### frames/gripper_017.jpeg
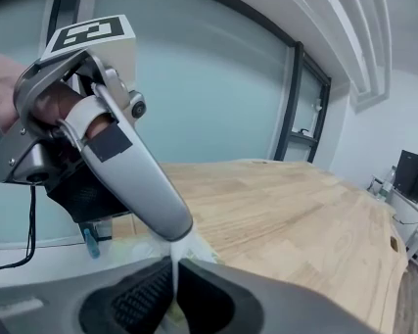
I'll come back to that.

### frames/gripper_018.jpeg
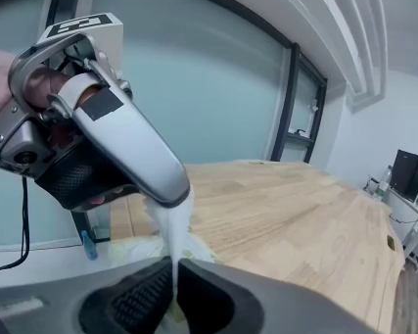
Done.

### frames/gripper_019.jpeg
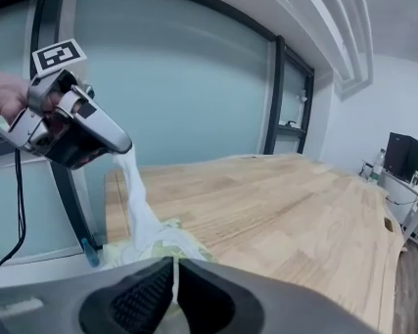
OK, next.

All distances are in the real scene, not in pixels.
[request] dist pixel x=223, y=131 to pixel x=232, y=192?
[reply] 89.9 cm.
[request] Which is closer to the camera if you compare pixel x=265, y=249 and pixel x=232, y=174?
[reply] Pixel x=265, y=249.
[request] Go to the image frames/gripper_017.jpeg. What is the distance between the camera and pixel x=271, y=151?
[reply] 157.7 cm.
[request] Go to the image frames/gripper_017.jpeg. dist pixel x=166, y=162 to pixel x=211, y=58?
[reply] 75.9 cm.
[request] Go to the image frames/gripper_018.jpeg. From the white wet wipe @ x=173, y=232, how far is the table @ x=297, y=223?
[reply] 35.3 cm.
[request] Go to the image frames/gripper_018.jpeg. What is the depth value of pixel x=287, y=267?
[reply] 19.8 cm.
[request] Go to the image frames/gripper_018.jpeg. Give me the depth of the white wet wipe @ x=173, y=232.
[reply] 7.9 cm.
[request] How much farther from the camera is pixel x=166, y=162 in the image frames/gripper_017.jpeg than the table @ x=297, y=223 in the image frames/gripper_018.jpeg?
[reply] 64.5 cm.
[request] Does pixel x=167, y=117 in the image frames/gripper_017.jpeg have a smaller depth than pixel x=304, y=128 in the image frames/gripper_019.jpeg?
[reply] Yes.
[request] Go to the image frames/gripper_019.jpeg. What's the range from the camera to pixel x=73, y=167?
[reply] 15.6 cm.
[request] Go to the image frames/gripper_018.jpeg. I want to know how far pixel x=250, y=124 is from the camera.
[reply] 131.0 cm.
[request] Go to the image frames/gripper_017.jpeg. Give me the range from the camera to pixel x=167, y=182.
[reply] 9.5 cm.
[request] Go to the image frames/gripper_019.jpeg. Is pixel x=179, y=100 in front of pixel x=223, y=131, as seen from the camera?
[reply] Yes.
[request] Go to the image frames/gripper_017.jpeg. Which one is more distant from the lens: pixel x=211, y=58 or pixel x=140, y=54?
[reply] Pixel x=211, y=58.
